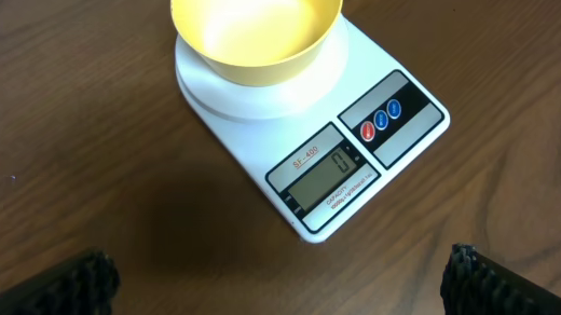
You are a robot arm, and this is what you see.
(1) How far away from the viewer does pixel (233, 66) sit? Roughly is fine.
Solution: Pixel (233, 66) is at a depth of 22cm.
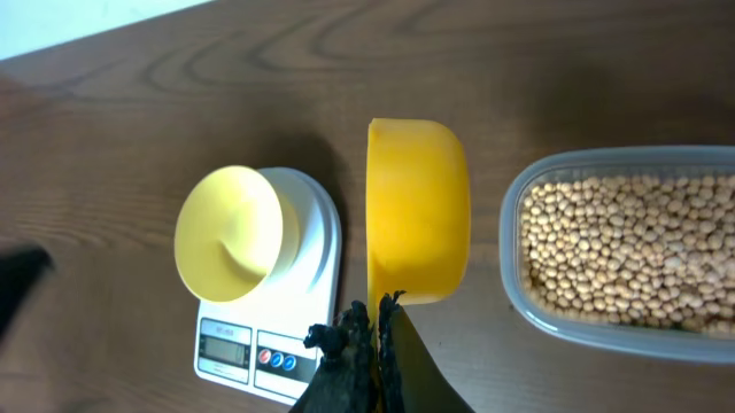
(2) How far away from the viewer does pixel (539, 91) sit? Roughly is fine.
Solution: Pixel (539, 91) is at a depth of 33cm.
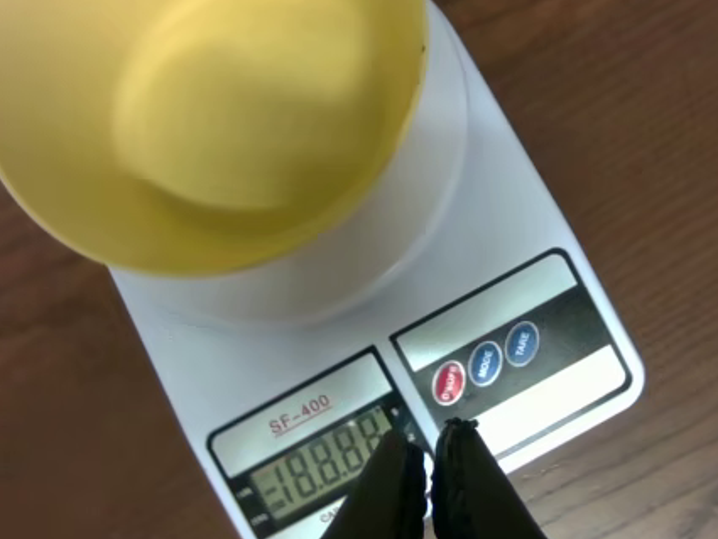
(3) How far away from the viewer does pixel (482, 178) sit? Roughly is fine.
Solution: Pixel (482, 178) is at a depth of 19cm.
